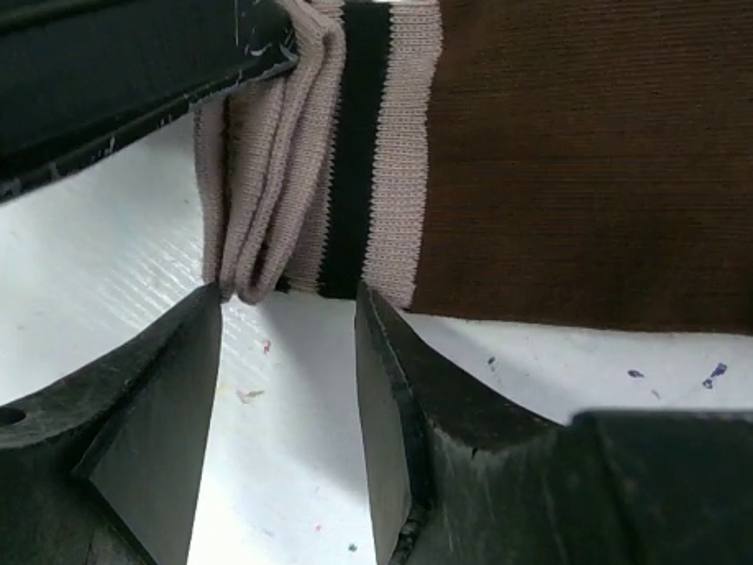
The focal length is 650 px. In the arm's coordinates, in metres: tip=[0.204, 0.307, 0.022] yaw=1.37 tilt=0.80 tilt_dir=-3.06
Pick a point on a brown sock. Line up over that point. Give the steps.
Brown sock: pixel (578, 138)
Going straight down, the gripper lands at: (298, 296)
Error right in the picture ≈ 0.062 m
Error up in the picture ≈ 0.037 m
Picture right, in the arm's axes = (cos(yaw), sin(yaw)) = (cos(1.37), sin(1.37)) = (0.199, 0.980)
Picture up, in the arm's axes = (-sin(yaw), cos(yaw)) = (-0.980, 0.199)
Move = error right × picture right + error up × picture up = 0.062 × (0.199, 0.980) + 0.037 × (-0.980, 0.199) = (-0.024, 0.068) m
Goal = tip + move = (0.204, 0.307) + (-0.024, 0.068) = (0.180, 0.375) m
Length of the move = √((-0.024)² + 0.068²) = 0.072 m
Lined up to begin with (within 0.02 m)? 0.072 ≥ 0.02, so no
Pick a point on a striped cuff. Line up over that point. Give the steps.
Striped cuff: pixel (333, 178)
Going straight down, the gripper lands at: (298, 296)
Error right in the picture ≈ 0.010 m
Error up in the picture ≈ 0.028 m
Picture right, in the arm's axes = (cos(yaw), sin(yaw)) = (cos(1.37), sin(1.37)) = (0.199, 0.980)
Picture up, in the arm's axes = (-sin(yaw), cos(yaw)) = (-0.980, 0.199)
Move = error right × picture right + error up × picture up = 0.010 × (0.199, 0.980) + 0.028 × (-0.980, 0.199) = (-0.025, 0.015) m
Goal = tip + move = (0.204, 0.307) + (-0.025, 0.015) = (0.179, 0.322) m
Length of the move = √((-0.025)² + 0.015²) = 0.029 m
Lined up to begin with (within 0.02 m)? 0.029 ≥ 0.02, so no
